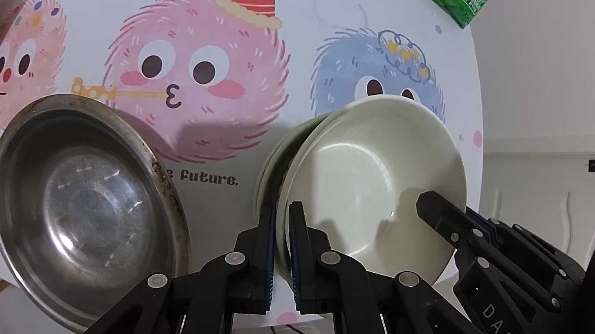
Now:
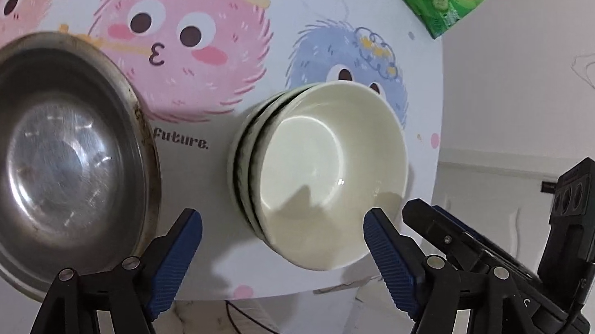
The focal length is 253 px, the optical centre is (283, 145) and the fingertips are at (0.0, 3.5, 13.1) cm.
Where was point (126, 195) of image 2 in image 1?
[160, 237]
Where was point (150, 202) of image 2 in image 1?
[178, 248]
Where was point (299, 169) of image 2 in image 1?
[340, 199]
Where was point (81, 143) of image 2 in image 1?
[112, 191]
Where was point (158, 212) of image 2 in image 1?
[188, 253]
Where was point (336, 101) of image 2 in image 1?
[371, 118]
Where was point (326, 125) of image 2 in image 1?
[364, 147]
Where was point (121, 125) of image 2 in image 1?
[144, 175]
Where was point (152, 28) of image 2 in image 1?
[164, 70]
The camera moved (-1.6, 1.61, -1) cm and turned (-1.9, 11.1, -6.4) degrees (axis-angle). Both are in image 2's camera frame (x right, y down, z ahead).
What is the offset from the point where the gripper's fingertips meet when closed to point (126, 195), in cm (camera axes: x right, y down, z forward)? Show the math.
In image 1: (160, 237)
Lens distortion: too large to triangulate
Depth by eye ≈ 15.8 cm
Right of the camera ≈ -11.5 cm
Down from the camera ≈ 3.7 cm
Offset = (right, down, depth) - fingertips = (-11.5, 3.7, 15.8) - (0.0, 3.5, 13.1) = (-11.5, 0.2, 2.7) cm
If I closed now, would that point be between the fingertips? no
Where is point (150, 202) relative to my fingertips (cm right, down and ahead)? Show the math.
In image 1: (178, 248)
Lens distortion: large, but it has little effect on this depth
Corrected for the turn = (178, 248) rotated by (1.9, -11.1, 6.4) degrees = (105, 233)
Parallax in x = 105 - 150 = -45 px
Pixels from centre = 105 - 283 = -178 px
Depth = (focal length · move right - pixels from centre · move ahead) / parallax = (253 · (-1.6) - (-178) · (-1)) / (-45) = (-404.8 - 178) / (-45) = -582.8 / (-45) = 13.0 cm
Right of the camera ≈ -7.8 cm
Down from the camera ≈ 3.4 cm
Offset = (right, down, depth) - fingertips = (-7.8, 3.4, 13.0) - (0.0, 3.5, 13.1) = (-7.8, -0.1, -0.1) cm
If I closed now, would that point be between the fingertips? no
